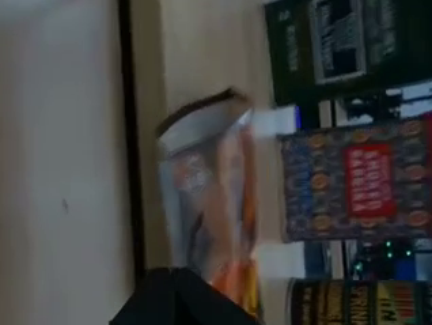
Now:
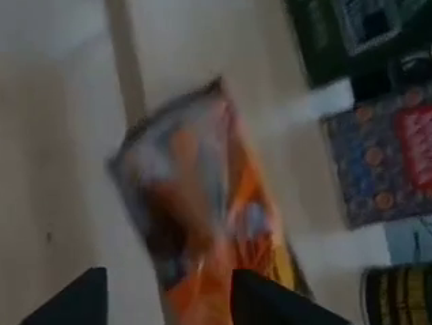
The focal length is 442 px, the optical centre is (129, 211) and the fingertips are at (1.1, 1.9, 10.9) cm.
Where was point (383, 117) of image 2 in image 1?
[333, 147]
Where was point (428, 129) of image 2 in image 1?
[369, 166]
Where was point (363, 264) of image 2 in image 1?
[289, 275]
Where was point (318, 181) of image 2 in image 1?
[269, 195]
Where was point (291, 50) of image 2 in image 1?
[263, 66]
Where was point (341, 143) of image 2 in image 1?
[291, 163]
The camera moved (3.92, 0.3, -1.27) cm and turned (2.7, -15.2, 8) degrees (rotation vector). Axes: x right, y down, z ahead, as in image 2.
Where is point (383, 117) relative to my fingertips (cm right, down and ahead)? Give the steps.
Match in image 1: (333, 147)
Lens distortion: small
Without the rotation = (333, 147) rotated by (-2.7, 15.2, -8) degrees = (484, 117)
Shift in x = 484 - 383 = 101 px
Pixels from centre = 484 - 129 = 355 px
Depth = (focal length × move right - pixels from centre × move ahead) / shift = (442 × 3.92 - 355 × (-1.27)) / 101 = (1732.64 - (-450.85)) / 101 = 2183.49 / 101 = 21.6 cm
Right of the camera ≈ 12.6 cm
Down from the camera ≈ -4.6 cm
Offset = (right, down, depth) - fingertips = (12.6, -4.6, 21.6) - (1.1, 1.9, 10.9) = (11.5, -6.5, 10.7) cm
Between the fingers? no
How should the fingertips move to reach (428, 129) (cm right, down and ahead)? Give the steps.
Match in image 1: (369, 166)
Lens distortion: small
Without the rotation = (369, 166) rotated by (-2.7, 15.2, -8) degrees = (539, 131)
Shift in x = 539 - 428 = 111 px
Pixels from centre = 539 - 129 = 410 px
Depth = (focal length × move right - pixels from centre × move ahead) / shift = (442 × 3.92 - 410 × (-1.27)) / 111 = (1732.64 - (-520.7)) / 111 = 2253.34 / 111 = 20.3 cm
Right of the camera ≈ 13.9 cm
Down from the camera ≈ -3.8 cm
Offset = (right, down, depth) - fingertips = (13.9, -3.8, 20.3) - (1.1, 1.9, 10.9) = (12.8, -5.7, 9.4) cm
Between the fingers? no
